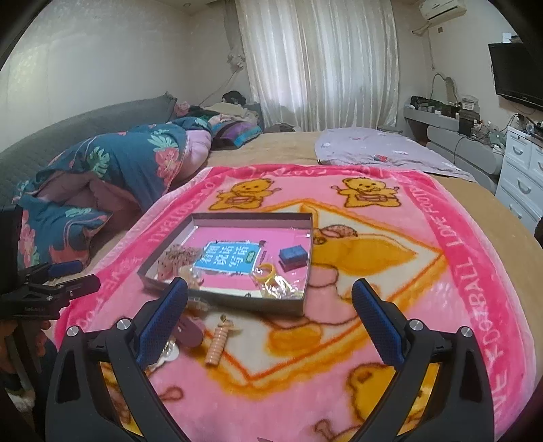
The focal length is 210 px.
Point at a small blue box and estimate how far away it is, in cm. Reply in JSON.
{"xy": [293, 254], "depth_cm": 34.6}
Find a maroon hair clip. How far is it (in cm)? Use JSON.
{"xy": [190, 331], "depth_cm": 22.5}
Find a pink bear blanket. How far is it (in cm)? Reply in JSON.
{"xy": [441, 258], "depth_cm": 30.1}
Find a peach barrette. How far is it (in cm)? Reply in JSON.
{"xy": [219, 343], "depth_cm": 23.0}
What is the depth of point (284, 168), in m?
0.768
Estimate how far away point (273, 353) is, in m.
0.224
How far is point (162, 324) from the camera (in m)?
0.078
